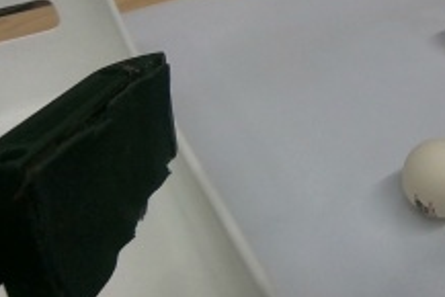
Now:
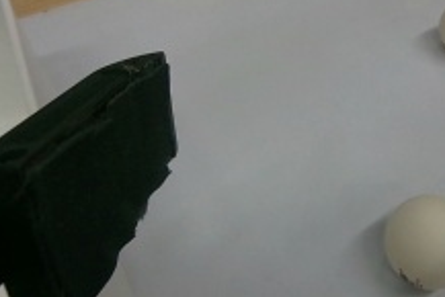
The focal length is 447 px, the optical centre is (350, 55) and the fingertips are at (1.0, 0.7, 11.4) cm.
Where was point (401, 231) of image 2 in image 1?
[414, 163]
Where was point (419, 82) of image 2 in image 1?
[433, 70]
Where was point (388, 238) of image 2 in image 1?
[405, 176]
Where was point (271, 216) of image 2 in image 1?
[302, 166]
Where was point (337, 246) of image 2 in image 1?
[360, 189]
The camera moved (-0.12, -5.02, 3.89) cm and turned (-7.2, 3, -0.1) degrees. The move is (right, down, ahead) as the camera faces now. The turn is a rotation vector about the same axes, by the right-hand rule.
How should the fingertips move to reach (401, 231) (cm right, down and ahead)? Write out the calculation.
Same point in image 1: (414, 163)
Lens distortion: small
Without the rotation = (414, 163) rotated by (7.2, -3, 0.1) degrees = (389, 105)
Shift in y = 105 - 231 = -126 px
Pixels from centre = 105 - 55 = 50 px
Depth = (focal length * move down - pixels from centre * move ahead) / shift = (447 * (-5.02) - 50 * 3.89) / (-126) = (-2243.94 - 194.5) / (-126) = -2438.44 / (-126) = 19.4 cm
Right of the camera = (x - centre x) * depth / focal length = (401 - 350) * 19.4 / 447 = 2.2 cm
Down from the camera = (y - centre y) * depth / focal length = (231 - 55) * 19.4 / 447 = 7.6 cm
Offset = (right, down, depth) - fingertips = (2.2, 7.6, 19.4) - (1.0, 0.7, 11.4) = (1.2, 6.9, 8.0) cm
Would the fingertips close on that exact spot? no
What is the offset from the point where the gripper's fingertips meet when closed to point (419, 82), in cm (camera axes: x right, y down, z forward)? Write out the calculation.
Same point in image 1: (433, 70)
Lens distortion: small
Without the rotation = (433, 70) rotated by (7.2, -3, 0.1) degrees = (409, 14)
Shift in y = 14 - 82 = -68 px
Pixels from centre = 14 - 55 = -41 px
Depth = (focal length * move down - pixels from centre * move ahead) / shift = (447 * (-5.02) - (-41) * 3.89) / (-68) = (-2243.94 - (-159.49)) / (-68) = -2084.45 / (-68) = 30.7 cm
Right of the camera = (x - centre x) * depth / focal length = (419 - 350) * 30.7 / 447 = 4.7 cm
Down from the camera = (y - centre y) * depth / focal length = (82 - 55) * 30.7 / 447 = 1.9 cm
Offset = (right, down, depth) - fingertips = (4.7, 1.9, 30.7) - (1.0, 0.7, 11.4) = (3.7, 1.2, 19.3) cm
Would the fingertips close on that exact spot? no
